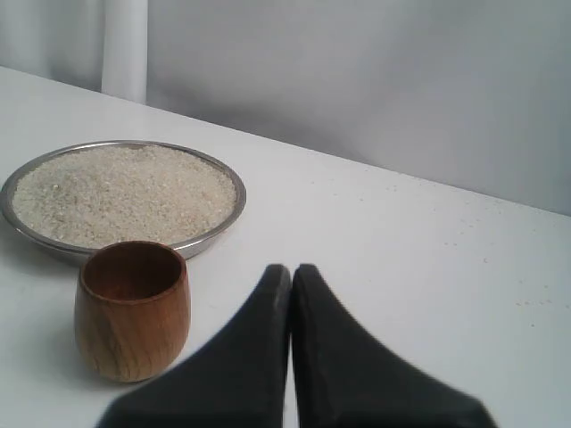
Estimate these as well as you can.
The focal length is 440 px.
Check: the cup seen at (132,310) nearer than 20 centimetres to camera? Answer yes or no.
no
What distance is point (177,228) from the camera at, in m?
0.427 metres.
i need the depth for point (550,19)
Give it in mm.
About 573 millimetres from the camera.
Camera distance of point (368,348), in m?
0.078 metres.
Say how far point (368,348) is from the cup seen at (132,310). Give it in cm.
approx 22.2 centimetres
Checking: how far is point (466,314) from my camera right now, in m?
I'd say 0.429 metres.
